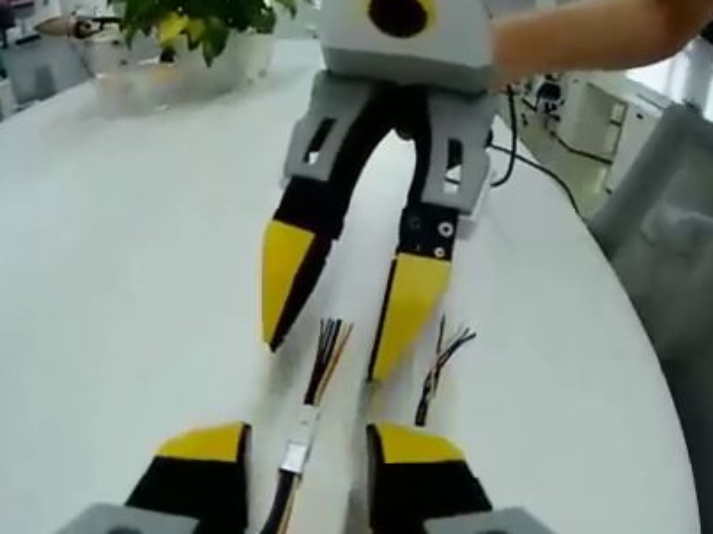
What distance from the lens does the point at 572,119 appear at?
3170 mm

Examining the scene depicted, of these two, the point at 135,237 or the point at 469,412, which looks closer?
the point at 469,412

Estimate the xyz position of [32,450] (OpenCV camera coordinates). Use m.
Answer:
(-0.157, 0.097, 0.114)

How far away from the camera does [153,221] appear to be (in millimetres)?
272

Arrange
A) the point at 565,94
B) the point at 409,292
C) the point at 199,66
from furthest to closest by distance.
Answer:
the point at 565,94 > the point at 199,66 > the point at 409,292

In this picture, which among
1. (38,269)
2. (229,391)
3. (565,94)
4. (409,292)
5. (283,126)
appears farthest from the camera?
(565,94)

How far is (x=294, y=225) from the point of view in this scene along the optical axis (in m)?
0.14

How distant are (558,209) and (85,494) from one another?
452 mm

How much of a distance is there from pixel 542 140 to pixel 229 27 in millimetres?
3748

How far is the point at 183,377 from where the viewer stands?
0.17m

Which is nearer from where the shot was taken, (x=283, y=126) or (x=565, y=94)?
(x=283, y=126)

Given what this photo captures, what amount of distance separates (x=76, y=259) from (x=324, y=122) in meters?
0.22

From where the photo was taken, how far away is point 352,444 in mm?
156

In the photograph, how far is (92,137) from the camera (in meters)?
0.43

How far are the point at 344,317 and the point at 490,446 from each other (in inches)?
4.38

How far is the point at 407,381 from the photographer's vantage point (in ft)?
0.61

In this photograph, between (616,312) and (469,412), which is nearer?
(469,412)

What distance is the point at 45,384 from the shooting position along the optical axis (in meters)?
0.14

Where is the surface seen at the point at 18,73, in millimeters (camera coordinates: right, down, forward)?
(-1967, -1137, 1254)

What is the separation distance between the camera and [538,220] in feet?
1.09

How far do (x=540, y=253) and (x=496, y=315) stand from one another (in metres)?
0.10

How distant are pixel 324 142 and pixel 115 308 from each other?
165mm

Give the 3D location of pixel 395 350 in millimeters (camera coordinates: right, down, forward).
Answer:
(14, 30, 130)
